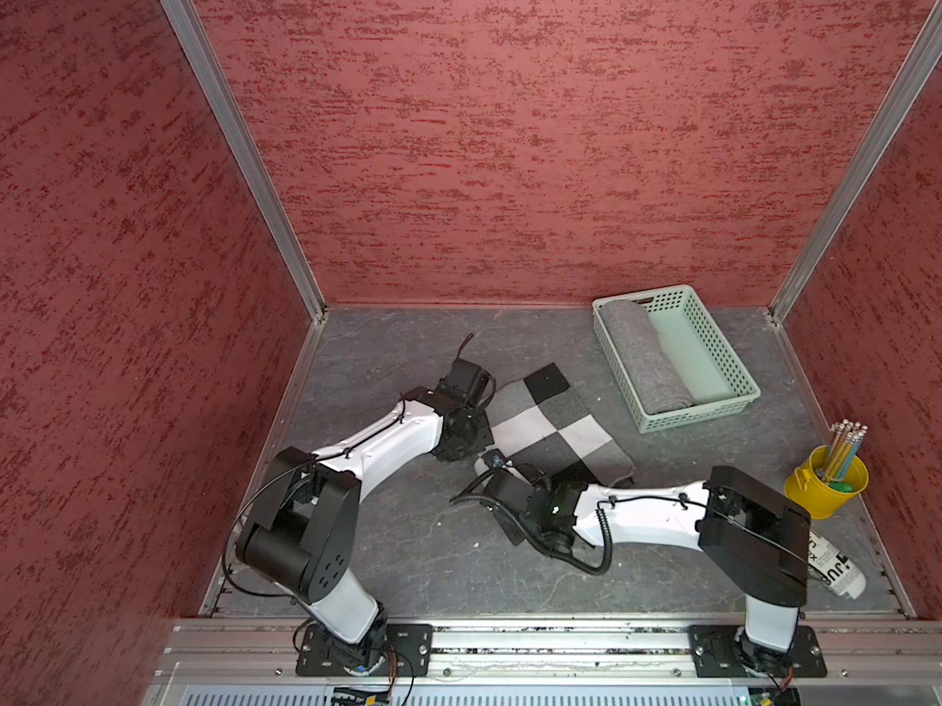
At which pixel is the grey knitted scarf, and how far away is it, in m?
(631, 325), 1.088 m
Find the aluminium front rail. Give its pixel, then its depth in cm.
(268, 651), 76.9 cm
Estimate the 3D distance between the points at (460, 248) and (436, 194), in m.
0.150
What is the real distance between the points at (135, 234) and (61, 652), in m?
0.542
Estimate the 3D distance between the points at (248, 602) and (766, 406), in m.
1.055
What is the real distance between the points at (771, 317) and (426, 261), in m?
0.894
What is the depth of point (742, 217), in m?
1.062
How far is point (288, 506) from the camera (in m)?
0.506
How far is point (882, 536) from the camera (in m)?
0.922
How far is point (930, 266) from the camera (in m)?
0.814
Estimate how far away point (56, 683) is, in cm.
58.1
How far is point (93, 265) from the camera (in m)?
0.622
